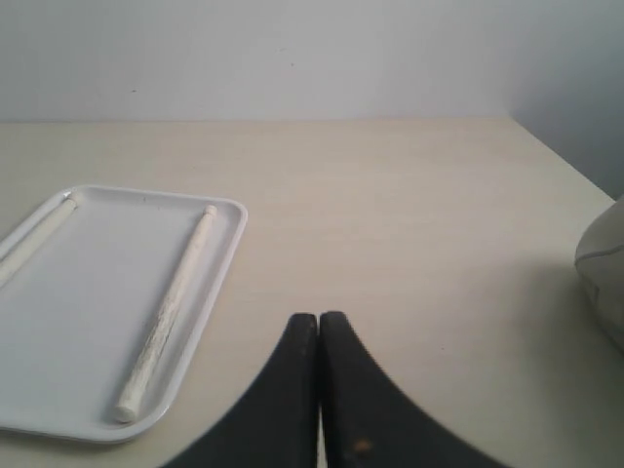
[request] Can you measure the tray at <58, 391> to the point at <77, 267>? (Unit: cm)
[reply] 12.3 centimeters
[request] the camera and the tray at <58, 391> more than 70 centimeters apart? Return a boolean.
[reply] false
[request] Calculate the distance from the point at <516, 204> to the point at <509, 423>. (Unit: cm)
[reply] 27.3 centimeters
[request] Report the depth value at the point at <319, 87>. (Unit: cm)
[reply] 64.5 centimeters
